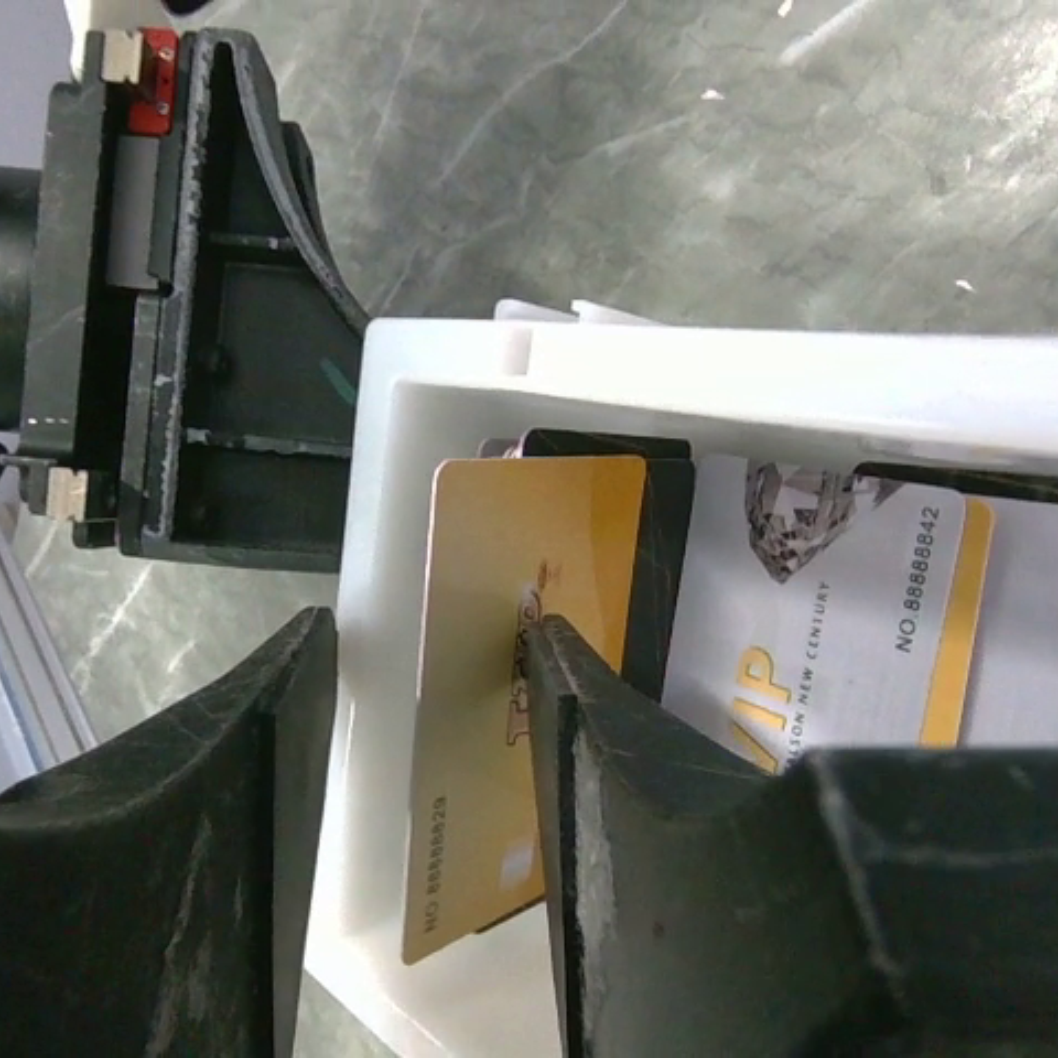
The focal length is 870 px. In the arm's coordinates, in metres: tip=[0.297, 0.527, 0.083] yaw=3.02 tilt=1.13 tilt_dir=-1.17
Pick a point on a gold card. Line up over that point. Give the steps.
Gold card: at (532, 534)
Going straight down, the gripper lands at: (670, 602)
Error right in the picture ≈ 0.015 m (as if seen from straight overhead; perspective puts the point's pixel left of the landing spot)
Error up in the picture ≈ 0.015 m
Picture right, in the arm's axes = (cos(yaw), sin(yaw)) = (cos(3.02), sin(3.02)) = (-0.993, 0.121)
Picture up, in the arm's axes = (-sin(yaw), cos(yaw)) = (-0.121, -0.993)
Move = error right × picture right + error up × picture up = 0.015 × (-0.993, 0.121) + 0.015 × (-0.121, -0.993) = (-0.017, -0.013) m
New position = tip + move = (0.297, 0.527) + (-0.017, -0.013) = (0.280, 0.514) m
Length of the move = √((-0.017)² + (-0.013)²) = 0.021 m
Lined up already (within 0.02 m)? 0.021 ≥ 0.02, so no
